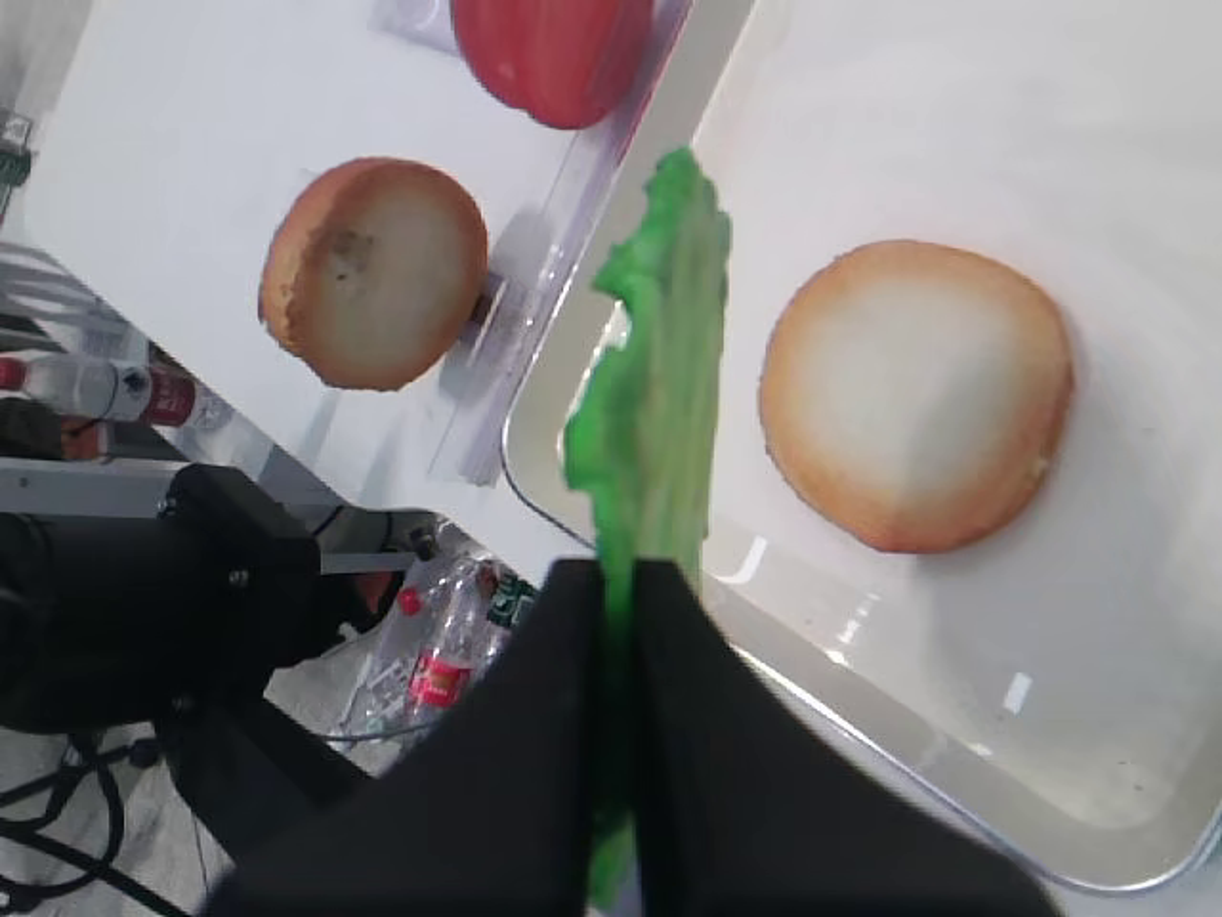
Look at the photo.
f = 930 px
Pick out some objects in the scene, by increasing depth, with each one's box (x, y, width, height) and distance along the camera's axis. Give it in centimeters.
- clear plastic tray: [504, 0, 718, 890]; 27.6 cm
- bread bun half: [758, 241, 315, 311]; 29.0 cm
- red bell pepper: [451, 0, 202, 130]; 33.4 cm
- bread bun half: [260, 159, 227, 231]; 35.5 cm
- clear plastic tray: [23, 0, 668, 514]; 55.1 cm
- clear plastic bottle: [0, 350, 231, 80]; 95.1 cm
- clear plastic bottle: [397, 556, 99, 189]; 107.6 cm

